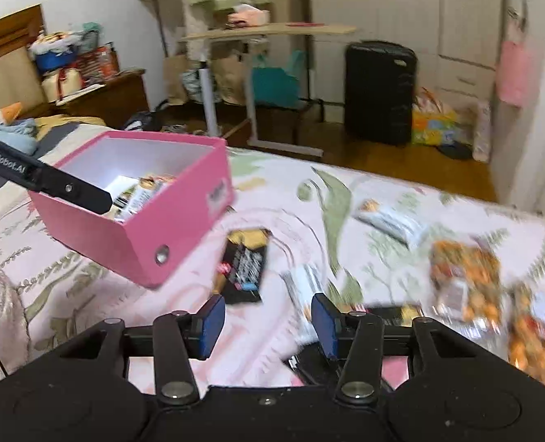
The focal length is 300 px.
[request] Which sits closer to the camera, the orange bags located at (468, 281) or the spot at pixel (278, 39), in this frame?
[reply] The orange bags located at (468, 281)
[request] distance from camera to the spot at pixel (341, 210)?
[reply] 440 mm
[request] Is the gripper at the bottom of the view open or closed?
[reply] Open
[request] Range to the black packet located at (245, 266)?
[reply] 353 mm
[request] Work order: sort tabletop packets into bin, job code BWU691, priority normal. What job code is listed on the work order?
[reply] BWU691
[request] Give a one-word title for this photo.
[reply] Sorting
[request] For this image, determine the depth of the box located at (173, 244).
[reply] 364 mm
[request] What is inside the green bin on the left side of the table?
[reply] The bin on the left is pink, not green, and it has some packaged items in it.
